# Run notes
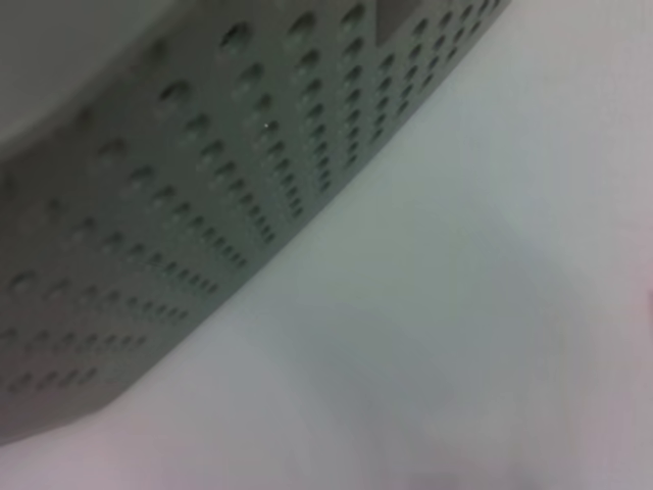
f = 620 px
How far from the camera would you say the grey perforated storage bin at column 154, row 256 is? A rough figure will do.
11cm
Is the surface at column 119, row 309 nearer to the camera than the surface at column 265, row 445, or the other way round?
the surface at column 119, row 309
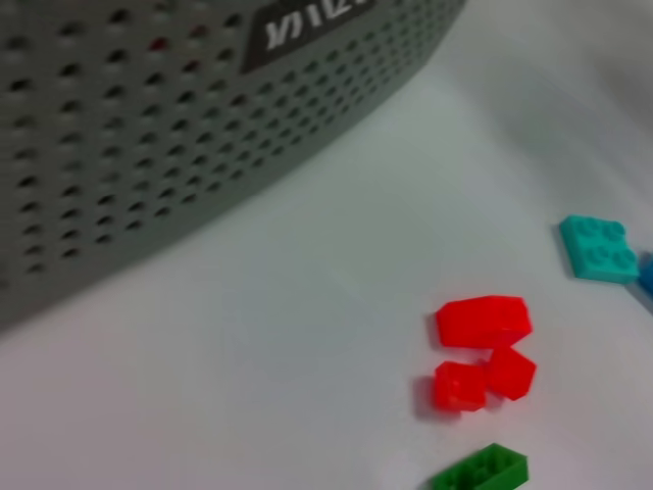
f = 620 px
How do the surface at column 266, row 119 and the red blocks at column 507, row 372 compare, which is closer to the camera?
the surface at column 266, row 119
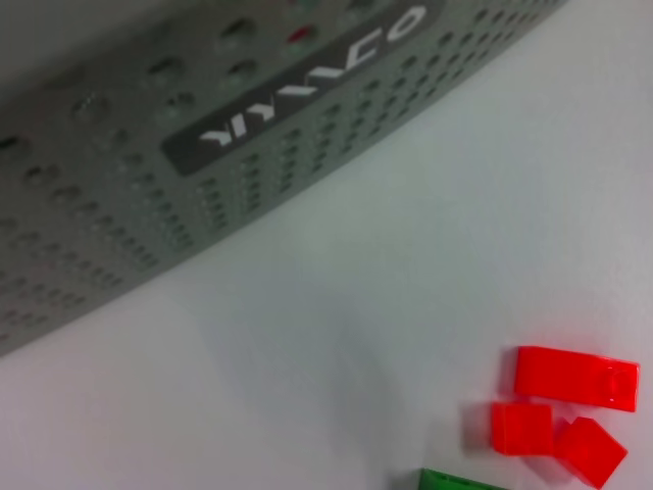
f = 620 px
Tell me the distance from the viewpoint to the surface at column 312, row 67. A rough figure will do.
10cm
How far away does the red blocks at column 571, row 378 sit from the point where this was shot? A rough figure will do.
20cm
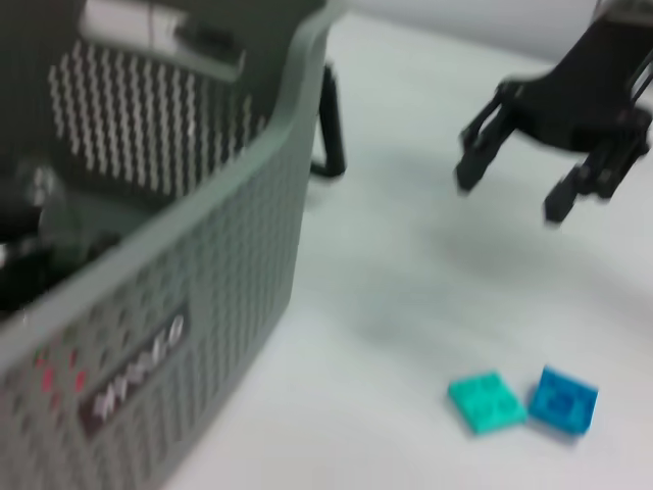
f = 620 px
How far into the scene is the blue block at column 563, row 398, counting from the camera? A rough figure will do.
35cm
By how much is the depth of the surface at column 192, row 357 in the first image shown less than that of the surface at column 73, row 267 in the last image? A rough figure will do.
16cm
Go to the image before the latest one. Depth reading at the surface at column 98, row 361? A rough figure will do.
20cm
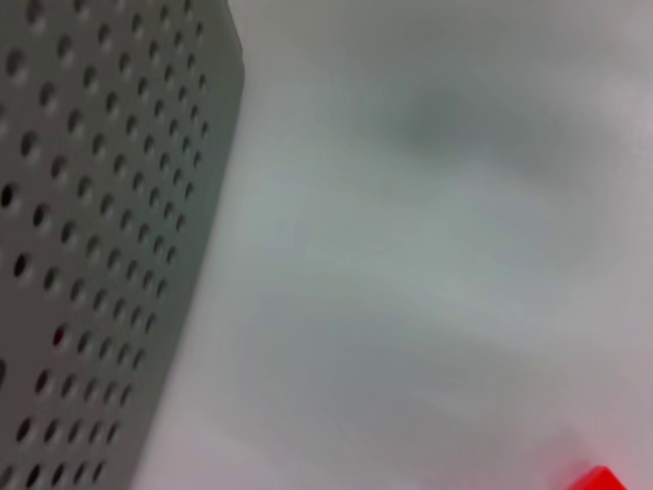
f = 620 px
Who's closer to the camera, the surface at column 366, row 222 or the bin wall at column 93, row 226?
the bin wall at column 93, row 226
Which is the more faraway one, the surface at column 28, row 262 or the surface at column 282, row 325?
the surface at column 282, row 325
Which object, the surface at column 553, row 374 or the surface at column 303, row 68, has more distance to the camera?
the surface at column 303, row 68
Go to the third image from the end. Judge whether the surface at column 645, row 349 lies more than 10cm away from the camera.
yes
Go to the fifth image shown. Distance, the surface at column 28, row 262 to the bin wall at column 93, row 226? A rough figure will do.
2cm
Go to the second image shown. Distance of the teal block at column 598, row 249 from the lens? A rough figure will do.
30cm
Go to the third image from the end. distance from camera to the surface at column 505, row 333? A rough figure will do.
21cm
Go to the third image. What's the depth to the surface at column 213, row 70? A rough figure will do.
8cm
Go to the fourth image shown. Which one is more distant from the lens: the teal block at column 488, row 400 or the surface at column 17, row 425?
the teal block at column 488, row 400
